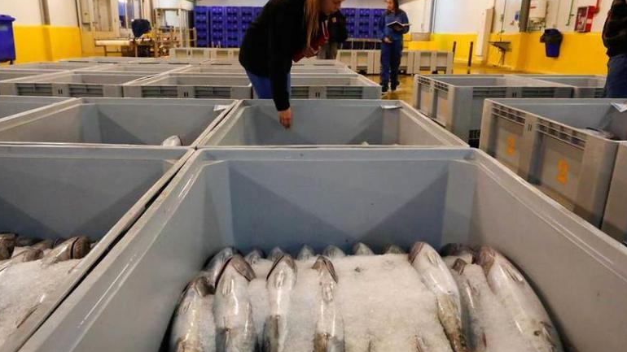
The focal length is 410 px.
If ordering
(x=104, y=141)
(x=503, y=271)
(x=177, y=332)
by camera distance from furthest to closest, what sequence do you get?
(x=104, y=141) → (x=503, y=271) → (x=177, y=332)

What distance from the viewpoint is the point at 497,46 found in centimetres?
938

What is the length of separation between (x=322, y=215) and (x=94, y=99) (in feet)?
5.05

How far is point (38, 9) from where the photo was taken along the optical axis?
8104mm

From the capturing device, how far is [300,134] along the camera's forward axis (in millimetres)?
2325

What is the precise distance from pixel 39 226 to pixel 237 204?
2.26 feet

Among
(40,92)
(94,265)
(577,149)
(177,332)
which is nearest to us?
(94,265)

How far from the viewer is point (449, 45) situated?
12.9 m

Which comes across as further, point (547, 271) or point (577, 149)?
point (577, 149)

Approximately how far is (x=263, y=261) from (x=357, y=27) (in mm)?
16612

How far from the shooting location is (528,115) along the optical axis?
6.24 ft

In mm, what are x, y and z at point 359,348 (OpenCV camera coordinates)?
(107, 404, 975)

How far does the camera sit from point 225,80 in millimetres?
3275

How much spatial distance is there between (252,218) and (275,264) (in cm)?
26

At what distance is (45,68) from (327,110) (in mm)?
3126

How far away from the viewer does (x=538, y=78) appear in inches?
133

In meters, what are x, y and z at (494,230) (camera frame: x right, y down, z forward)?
(0.55, 0.16, 1.26)

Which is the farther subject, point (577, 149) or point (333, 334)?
point (577, 149)

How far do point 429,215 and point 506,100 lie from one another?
3.83 feet

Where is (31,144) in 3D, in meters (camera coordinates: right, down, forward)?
(-0.93, -0.11, 1.36)

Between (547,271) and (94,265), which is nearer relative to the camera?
(94,265)

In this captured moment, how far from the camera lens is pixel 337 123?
2.30m

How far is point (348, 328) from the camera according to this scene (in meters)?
1.02
